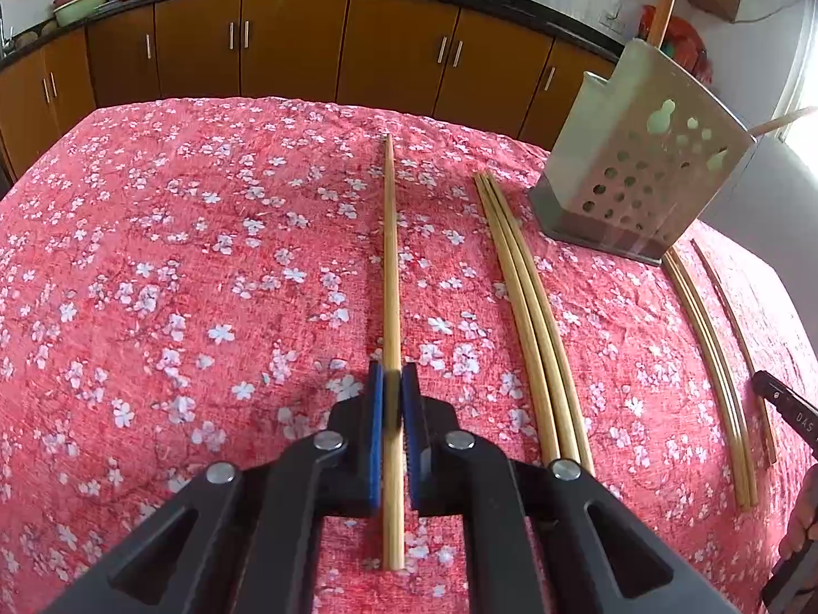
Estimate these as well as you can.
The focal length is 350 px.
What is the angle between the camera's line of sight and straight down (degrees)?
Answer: roughly 38°
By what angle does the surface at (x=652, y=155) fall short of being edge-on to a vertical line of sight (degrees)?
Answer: roughly 4°
